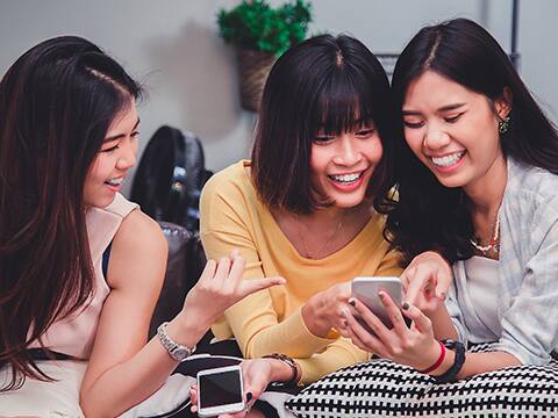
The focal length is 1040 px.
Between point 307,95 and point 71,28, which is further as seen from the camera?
point 71,28

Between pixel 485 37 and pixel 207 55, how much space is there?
2544 millimetres

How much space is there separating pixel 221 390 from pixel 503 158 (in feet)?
2.47

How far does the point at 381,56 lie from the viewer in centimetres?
447

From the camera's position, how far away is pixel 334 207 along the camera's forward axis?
7.27 ft

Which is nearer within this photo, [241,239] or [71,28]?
[241,239]

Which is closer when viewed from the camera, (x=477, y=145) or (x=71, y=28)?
(x=477, y=145)

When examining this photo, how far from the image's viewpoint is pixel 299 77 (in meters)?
2.06

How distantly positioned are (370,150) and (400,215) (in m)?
0.20

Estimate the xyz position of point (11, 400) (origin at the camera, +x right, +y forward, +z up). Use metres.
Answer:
(-0.47, 1.82, -0.34)

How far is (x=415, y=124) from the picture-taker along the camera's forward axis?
201cm

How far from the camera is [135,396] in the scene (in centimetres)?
184

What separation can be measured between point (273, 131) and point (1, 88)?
21.7 inches

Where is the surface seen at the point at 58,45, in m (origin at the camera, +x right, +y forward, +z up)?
(-0.39, 1.84, 0.29)

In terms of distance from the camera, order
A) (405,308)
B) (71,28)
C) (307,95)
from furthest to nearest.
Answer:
(71,28) > (307,95) > (405,308)

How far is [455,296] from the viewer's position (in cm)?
216

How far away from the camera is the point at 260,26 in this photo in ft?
13.5

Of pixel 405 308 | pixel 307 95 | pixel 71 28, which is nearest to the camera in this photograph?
pixel 405 308

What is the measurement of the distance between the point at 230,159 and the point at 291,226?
236cm

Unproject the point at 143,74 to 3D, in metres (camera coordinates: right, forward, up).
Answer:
(-0.57, 4.34, 0.56)

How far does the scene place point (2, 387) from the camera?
73.9 inches

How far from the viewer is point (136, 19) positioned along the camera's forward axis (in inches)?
171

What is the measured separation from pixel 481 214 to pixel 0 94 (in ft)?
3.23
